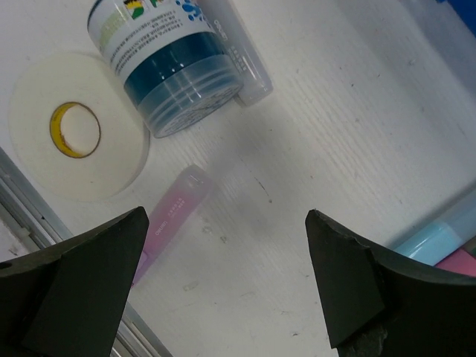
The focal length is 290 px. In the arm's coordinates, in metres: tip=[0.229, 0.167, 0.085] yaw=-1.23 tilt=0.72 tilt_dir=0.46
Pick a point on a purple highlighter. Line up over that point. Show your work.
Purple highlighter: at (171, 212)
Going straight down, the gripper lands at: (240, 188)
Error right in the picture ≈ -0.054 m
Error up in the picture ≈ -0.019 m
Picture right, in the arm's axes = (cos(yaw), sin(yaw)) = (cos(-1.23), sin(-1.23)) = (0.334, -0.942)
Picture up, in the arm's axes = (-sin(yaw), cos(yaw)) = (0.942, 0.334)
Move = error right × picture right + error up × picture up = -0.054 × (0.334, -0.942) + (-0.019) × (0.942, 0.334) = (-0.036, 0.045) m
Target = tip + move = (0.229, 0.167) + (-0.036, 0.045) = (0.193, 0.212) m
Length of the move = √((-0.036)² + 0.045²) = 0.058 m
Already lined up (within 0.02 m)? 0.058 ≥ 0.02, so no
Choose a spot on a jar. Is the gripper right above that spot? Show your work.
Jar: at (167, 67)
Going straight down, the gripper lands at: (240, 188)
Error right in the picture ≈ -0.031 m
Error up in the picture ≈ 0.075 m
Picture right, in the arm's axes = (cos(yaw), sin(yaw)) = (cos(-1.23), sin(-1.23)) = (0.334, -0.942)
Picture up, in the arm's axes = (-sin(yaw), cos(yaw)) = (0.942, 0.334)
Move = error right × picture right + error up × picture up = -0.031 × (0.334, -0.942) + 0.075 × (0.942, 0.334) = (0.060, 0.054) m
Target = tip + move = (0.229, 0.167) + (0.060, 0.054) = (0.289, 0.221) m
Length of the move = √(0.060² + 0.054²) = 0.081 m
Lined up (within 0.02 m)? 0.081 ≥ 0.02, so no
